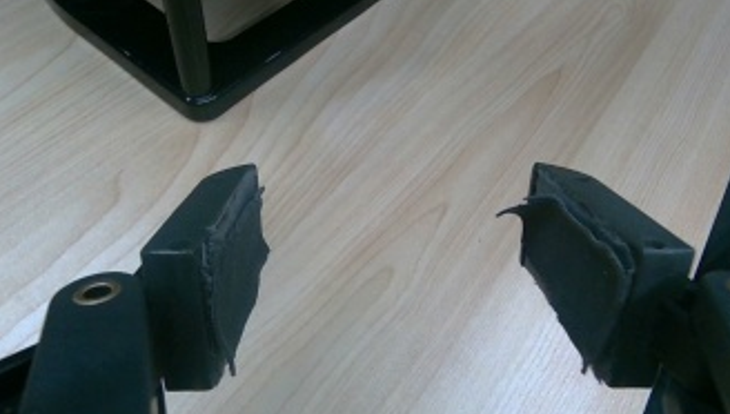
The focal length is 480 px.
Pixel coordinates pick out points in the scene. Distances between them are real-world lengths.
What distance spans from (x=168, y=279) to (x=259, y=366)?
0.136m

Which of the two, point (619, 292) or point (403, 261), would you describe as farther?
point (403, 261)

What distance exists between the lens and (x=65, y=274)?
206 millimetres

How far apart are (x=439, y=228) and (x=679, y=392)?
0.177m

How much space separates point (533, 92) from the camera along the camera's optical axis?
308mm

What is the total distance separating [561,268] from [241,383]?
0.483 ft

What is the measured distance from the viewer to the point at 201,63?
0.234 meters

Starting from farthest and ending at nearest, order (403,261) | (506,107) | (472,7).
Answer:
(472,7)
(506,107)
(403,261)

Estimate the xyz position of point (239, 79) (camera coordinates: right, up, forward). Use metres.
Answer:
(-0.069, 0.070, 0.263)

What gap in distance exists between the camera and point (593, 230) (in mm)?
82

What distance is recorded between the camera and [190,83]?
24.1 centimetres

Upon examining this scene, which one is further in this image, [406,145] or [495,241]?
[406,145]

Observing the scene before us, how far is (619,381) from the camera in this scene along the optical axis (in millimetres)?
80

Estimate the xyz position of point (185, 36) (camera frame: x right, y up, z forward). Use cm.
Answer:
(-8.1, 7.7, 21.8)

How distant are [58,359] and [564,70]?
0.334 metres

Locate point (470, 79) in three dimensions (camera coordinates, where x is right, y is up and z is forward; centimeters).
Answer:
(6.7, 8.1, 30.5)

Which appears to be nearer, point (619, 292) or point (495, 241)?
point (619, 292)

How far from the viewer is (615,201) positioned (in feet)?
0.293

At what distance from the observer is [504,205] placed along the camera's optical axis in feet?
0.848

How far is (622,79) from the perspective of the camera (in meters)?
0.328

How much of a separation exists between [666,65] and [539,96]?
115 mm

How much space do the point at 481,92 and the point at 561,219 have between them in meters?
0.225

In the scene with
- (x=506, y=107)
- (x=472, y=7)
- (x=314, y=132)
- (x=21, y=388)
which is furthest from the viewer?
(x=472, y=7)
